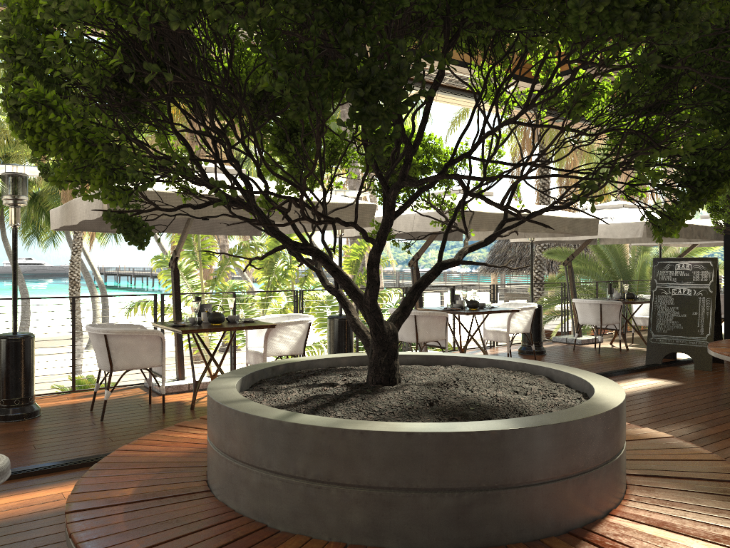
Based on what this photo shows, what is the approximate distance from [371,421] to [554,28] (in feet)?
4.04

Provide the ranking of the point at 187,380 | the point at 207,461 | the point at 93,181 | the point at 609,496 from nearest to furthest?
1. the point at 93,181
2. the point at 609,496
3. the point at 207,461
4. the point at 187,380

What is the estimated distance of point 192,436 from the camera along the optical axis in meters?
2.92

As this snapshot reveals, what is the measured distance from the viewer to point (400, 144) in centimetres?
217

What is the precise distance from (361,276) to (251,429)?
41.6ft

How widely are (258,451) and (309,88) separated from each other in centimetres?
116

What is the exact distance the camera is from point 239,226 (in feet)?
25.0

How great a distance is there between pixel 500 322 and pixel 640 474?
6.32 m

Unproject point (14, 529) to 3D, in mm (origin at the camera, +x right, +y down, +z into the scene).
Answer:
(-1743, 1331, 3145)

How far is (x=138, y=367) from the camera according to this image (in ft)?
17.9

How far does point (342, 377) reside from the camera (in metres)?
2.72

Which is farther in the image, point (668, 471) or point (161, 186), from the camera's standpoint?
point (161, 186)

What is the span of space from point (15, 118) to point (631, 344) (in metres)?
10.1

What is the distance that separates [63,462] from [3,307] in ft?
191

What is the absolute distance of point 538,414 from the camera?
2100 mm

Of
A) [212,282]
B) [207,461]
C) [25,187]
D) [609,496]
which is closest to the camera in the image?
[609,496]

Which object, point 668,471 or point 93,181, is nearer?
point 93,181

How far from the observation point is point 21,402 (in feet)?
17.6

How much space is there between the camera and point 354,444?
1799 mm

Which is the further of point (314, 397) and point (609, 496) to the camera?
point (314, 397)

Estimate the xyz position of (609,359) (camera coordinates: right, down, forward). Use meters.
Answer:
(3.37, 1.34, 8.70)

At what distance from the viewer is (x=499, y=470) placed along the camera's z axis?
1.79m

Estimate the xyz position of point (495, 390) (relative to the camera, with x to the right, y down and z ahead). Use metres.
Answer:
(0.50, 0.49, 2.42)
